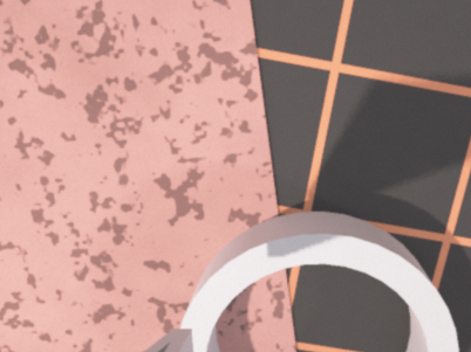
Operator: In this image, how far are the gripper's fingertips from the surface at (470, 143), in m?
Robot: 0.090 meters from the fingertips.
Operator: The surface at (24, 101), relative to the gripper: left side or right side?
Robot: I'm going with left.
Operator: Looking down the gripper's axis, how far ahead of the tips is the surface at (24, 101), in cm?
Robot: The surface at (24, 101): 5.9 centimeters.
